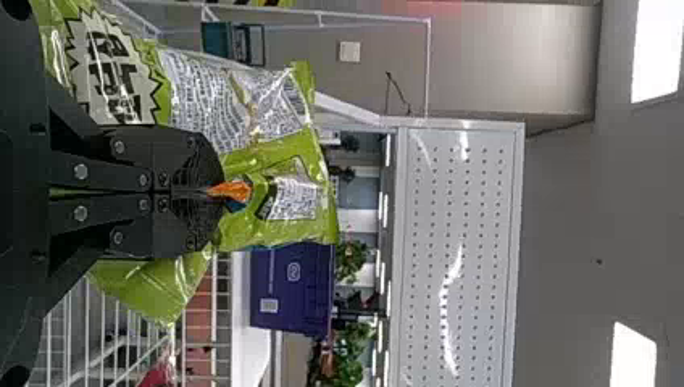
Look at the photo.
Say the depth of pixel (576, 137). In centimeters, please.
=> Roughly 229 centimetres
Say the depth of pixel (504, 141). In centimeters, please.
=> Roughly 52 centimetres
Say the depth of pixel (646, 118). In centimeters, please.
=> Roughly 177 centimetres
Say the depth of pixel (589, 181). In centimeters, please.
=> Roughly 215 centimetres
Say the depth of pixel (520, 86). In centimeters, please.
=> Roughly 213 centimetres
